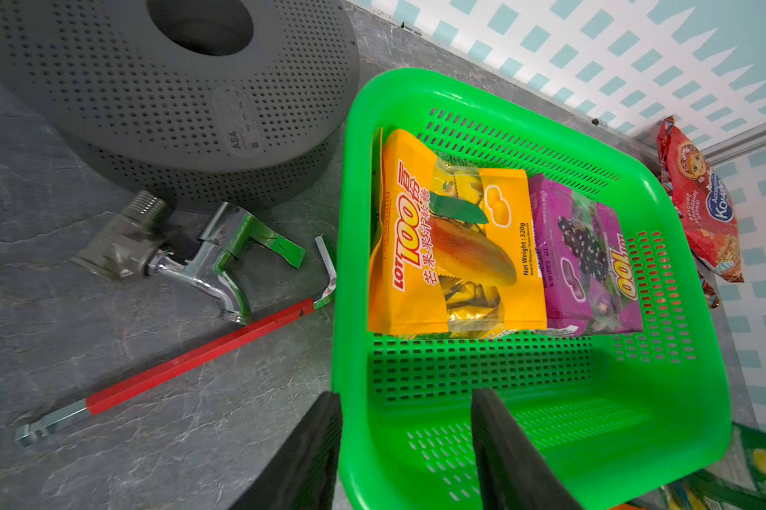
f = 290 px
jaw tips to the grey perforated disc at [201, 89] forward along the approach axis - 13 centimeters
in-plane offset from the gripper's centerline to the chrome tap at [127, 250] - left by 16 centimeters, then up by 1 centimeter
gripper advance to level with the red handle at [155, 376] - 6 centimeters
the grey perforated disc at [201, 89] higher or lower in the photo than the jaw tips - higher
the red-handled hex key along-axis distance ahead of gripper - 4 centimeters
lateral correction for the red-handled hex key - left
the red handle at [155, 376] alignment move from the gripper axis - left by 15 centimeters, then down by 5 centimeters
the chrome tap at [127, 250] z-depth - 17 centimeters
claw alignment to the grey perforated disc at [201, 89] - left by 12 centimeters, then up by 9 centimeters
